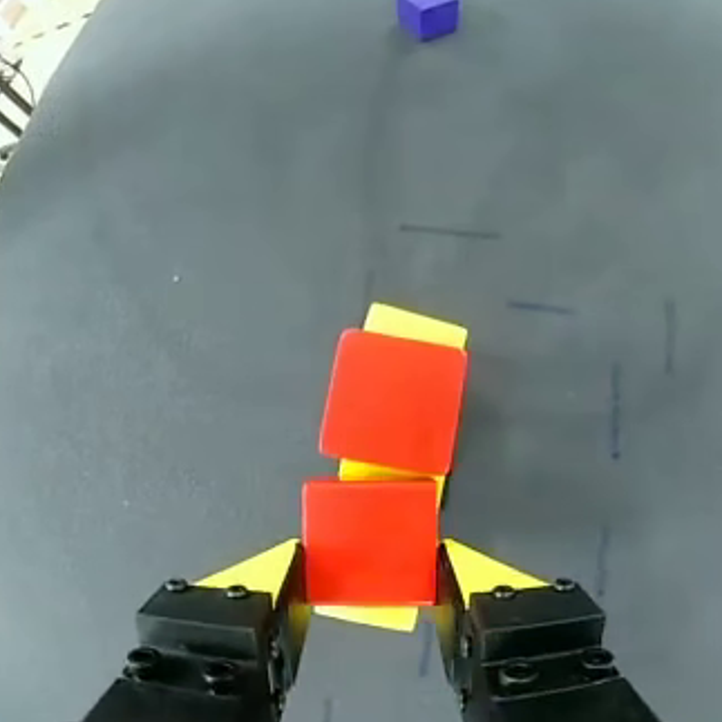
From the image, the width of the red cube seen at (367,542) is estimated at 0.030 metres.
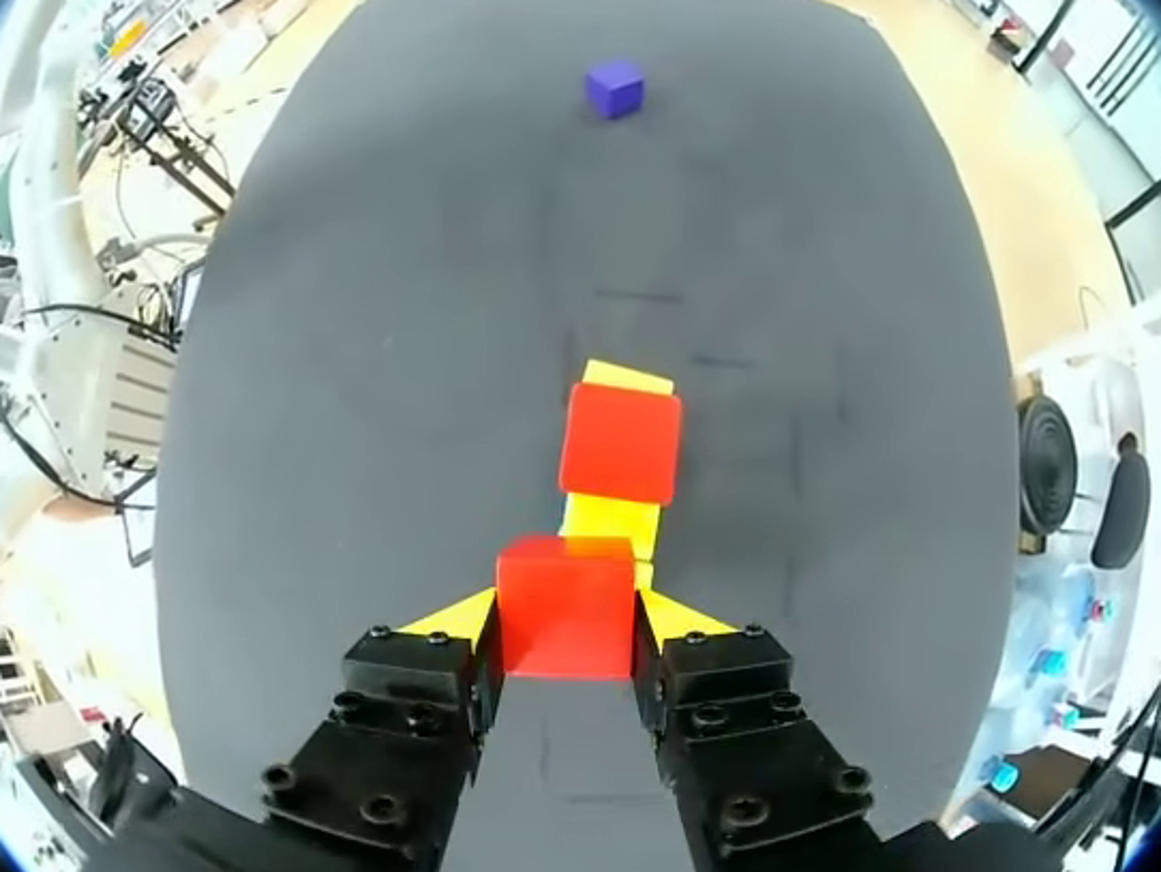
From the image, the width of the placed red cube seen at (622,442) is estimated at 0.030 metres.
